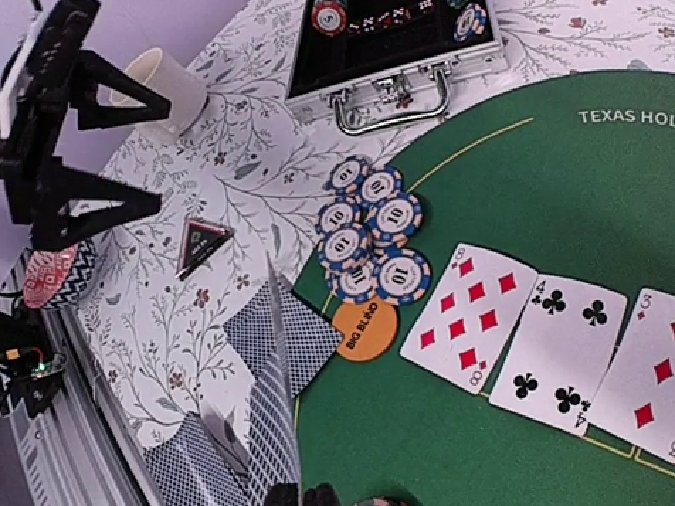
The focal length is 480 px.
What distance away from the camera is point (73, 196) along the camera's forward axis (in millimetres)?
240

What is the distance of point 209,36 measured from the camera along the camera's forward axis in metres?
0.711

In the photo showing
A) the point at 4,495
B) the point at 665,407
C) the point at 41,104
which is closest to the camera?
the point at 665,407

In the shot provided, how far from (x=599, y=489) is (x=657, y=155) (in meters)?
0.213

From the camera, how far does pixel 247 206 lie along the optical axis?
1.448 feet

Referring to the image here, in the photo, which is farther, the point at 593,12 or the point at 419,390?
the point at 593,12

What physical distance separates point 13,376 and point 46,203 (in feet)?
1.317

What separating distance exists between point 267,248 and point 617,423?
296mm

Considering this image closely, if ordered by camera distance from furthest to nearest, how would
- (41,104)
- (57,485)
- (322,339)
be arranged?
(57,485) → (322,339) → (41,104)

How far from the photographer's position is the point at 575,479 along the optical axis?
220 mm

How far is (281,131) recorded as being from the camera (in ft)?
1.541

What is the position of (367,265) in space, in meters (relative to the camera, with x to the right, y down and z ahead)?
(0.021, 0.009, 0.339)

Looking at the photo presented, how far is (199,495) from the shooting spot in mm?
301

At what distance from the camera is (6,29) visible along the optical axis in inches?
19.80

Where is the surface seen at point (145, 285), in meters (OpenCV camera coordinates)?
(-0.195, 0.033, 0.464)

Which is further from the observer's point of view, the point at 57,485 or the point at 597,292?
the point at 57,485

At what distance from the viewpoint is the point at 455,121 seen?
1.210 ft

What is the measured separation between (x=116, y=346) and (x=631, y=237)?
0.454 meters

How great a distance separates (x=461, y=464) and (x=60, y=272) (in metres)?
0.471

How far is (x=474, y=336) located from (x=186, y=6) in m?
0.656

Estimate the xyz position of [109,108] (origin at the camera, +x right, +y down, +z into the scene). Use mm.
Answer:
(-172, -112, 330)

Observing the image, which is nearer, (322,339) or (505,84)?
(322,339)

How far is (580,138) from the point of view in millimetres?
309
